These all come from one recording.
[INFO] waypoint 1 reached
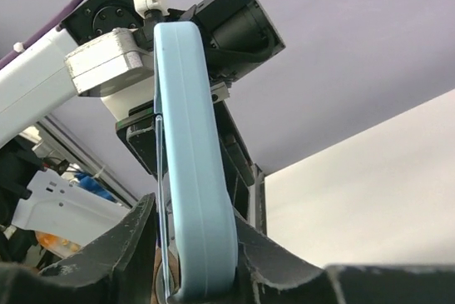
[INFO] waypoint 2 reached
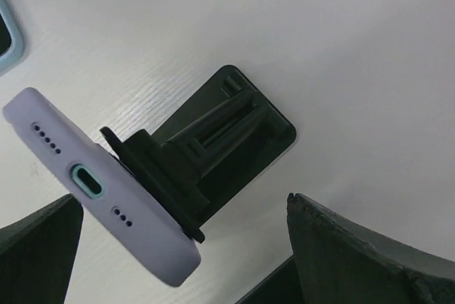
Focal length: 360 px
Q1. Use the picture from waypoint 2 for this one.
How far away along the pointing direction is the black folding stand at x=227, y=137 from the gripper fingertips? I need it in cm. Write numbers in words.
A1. five centimetres

